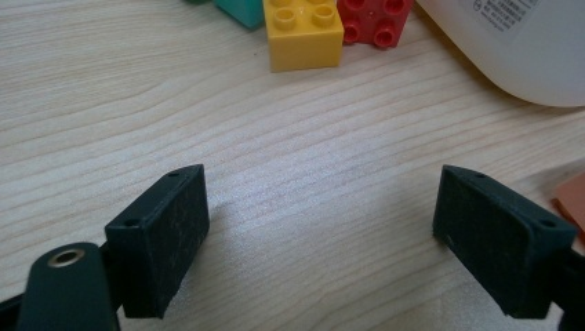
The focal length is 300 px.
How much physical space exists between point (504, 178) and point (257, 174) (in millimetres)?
92

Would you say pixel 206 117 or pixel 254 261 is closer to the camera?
pixel 254 261

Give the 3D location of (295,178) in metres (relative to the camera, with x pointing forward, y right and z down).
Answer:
(0.111, 0.001, 0.005)

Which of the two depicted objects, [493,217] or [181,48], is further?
[181,48]

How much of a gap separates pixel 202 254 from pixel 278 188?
3.4cm

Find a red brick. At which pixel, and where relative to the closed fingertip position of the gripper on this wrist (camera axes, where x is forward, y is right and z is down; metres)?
[374,21], offset (0.021, 0.027, -0.073)

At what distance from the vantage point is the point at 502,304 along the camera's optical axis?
6.4 cm

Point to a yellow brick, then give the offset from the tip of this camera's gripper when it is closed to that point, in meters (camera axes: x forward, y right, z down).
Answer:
(301,32), offset (0.008, -0.006, -0.062)

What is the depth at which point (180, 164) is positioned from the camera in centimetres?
11.4

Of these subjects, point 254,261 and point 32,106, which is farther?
point 32,106

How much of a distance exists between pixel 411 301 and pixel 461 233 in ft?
0.093

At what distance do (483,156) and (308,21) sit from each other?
0.291 ft

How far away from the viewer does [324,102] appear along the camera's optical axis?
0.128 meters

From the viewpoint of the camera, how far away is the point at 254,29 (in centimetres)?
15.1

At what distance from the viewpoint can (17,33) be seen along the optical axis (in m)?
0.149

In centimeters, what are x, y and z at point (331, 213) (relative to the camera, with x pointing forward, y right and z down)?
(10.5, 1.4, 1.6)

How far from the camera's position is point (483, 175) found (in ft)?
0.257

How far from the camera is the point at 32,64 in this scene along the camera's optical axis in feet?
0.457

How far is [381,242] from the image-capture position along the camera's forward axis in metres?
0.100
